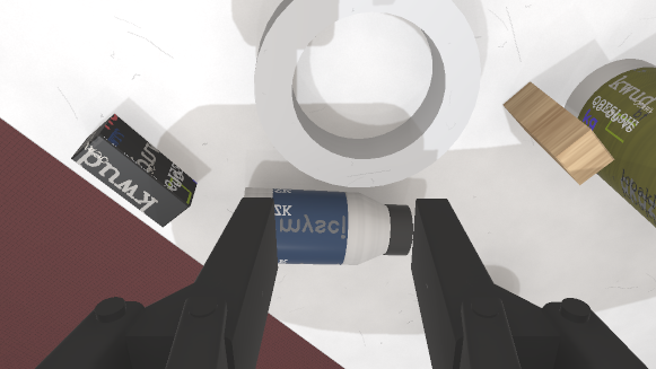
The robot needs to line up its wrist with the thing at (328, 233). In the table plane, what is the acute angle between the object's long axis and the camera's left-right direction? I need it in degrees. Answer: About 6 degrees
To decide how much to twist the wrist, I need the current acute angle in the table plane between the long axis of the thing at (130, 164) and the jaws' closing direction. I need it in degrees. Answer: About 52 degrees
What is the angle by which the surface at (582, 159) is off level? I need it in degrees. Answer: About 0 degrees
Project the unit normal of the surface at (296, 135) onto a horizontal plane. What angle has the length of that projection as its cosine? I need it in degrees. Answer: About 90 degrees
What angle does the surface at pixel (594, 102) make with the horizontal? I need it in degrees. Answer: About 90 degrees
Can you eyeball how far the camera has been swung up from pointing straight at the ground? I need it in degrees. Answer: About 33 degrees
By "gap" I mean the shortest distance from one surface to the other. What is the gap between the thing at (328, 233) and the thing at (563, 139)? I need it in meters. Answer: About 0.077 meters
